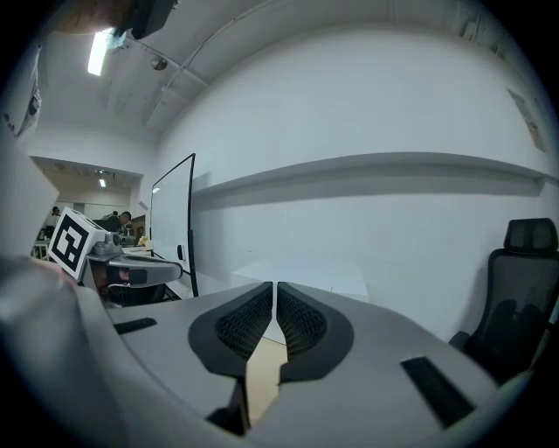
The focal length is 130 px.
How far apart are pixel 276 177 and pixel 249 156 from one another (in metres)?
0.216

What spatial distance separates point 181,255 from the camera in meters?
0.838

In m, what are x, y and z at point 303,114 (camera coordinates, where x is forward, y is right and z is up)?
(0.608, 0.146, 0.588)

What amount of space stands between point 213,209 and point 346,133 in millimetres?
1179

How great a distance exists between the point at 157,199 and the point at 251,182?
1.276 metres

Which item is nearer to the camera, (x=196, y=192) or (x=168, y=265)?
(x=168, y=265)

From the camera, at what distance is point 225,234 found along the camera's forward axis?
108.5cm

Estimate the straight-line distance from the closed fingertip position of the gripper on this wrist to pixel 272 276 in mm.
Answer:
362

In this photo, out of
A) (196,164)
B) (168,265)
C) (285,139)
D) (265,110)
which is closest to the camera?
(168,265)

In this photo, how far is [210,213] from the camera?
3.912 feet

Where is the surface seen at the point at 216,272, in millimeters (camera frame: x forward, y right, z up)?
(1145, -581, -497)

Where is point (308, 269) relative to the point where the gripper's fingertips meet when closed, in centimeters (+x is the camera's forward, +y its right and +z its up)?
(40.4, 13.6, -14.5)

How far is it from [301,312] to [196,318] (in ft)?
0.196

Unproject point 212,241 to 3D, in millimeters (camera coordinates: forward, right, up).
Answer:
(1172, -612, -205)

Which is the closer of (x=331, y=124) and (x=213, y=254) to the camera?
(x=331, y=124)

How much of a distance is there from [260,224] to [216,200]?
1.820 feet

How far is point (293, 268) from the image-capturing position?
0.533 metres

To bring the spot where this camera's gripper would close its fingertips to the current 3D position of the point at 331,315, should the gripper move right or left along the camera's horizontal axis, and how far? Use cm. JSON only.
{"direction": "right", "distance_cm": 3.5}

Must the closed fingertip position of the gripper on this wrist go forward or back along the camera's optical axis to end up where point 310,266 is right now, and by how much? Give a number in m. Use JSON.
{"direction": "forward", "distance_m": 0.442}

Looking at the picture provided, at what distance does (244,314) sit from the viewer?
0.067m

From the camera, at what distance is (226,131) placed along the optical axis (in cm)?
89.8

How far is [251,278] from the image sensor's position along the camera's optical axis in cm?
42.1

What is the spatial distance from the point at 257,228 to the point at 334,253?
531 millimetres

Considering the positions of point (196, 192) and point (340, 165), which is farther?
point (196, 192)

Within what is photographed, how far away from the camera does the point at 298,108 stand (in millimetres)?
622

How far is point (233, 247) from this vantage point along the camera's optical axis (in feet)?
3.398

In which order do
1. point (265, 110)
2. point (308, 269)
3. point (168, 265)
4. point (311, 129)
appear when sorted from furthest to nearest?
1. point (265, 110)
2. point (311, 129)
3. point (308, 269)
4. point (168, 265)
